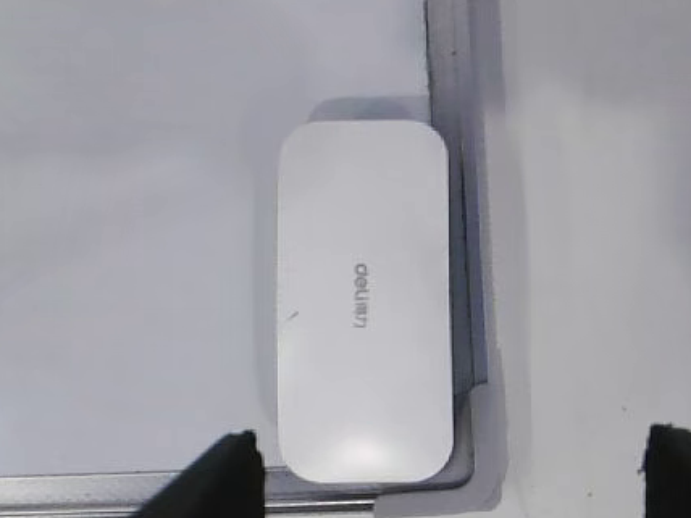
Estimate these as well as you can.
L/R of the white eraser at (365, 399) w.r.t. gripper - Left.
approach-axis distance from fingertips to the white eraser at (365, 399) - 137 mm.
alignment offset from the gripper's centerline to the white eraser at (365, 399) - 27 mm to the left, then 66 mm down.
